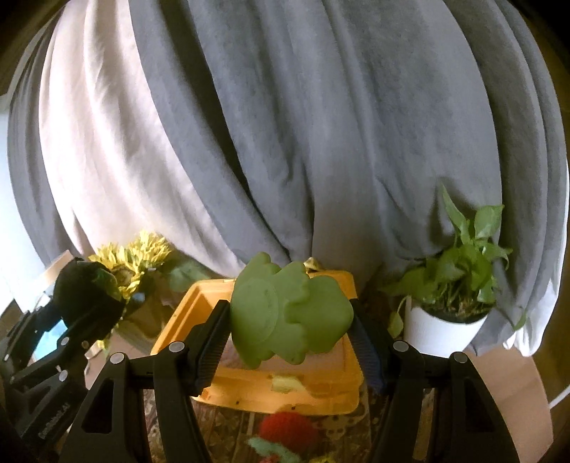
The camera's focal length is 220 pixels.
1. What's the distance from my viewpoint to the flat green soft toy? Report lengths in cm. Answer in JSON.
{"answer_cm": 9.0}
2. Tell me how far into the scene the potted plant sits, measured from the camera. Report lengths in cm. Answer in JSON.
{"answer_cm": 24.4}
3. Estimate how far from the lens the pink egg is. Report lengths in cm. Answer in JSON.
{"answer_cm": null}
